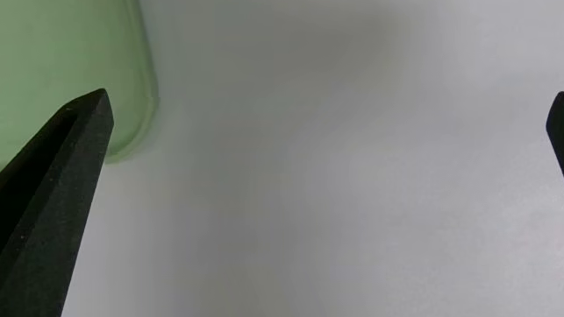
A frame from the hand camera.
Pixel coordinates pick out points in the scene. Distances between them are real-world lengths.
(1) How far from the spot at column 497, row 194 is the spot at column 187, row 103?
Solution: 0.15 m
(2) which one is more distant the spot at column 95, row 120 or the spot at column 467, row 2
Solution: The spot at column 467, row 2
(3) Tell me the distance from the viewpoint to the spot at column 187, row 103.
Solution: 0.27 m
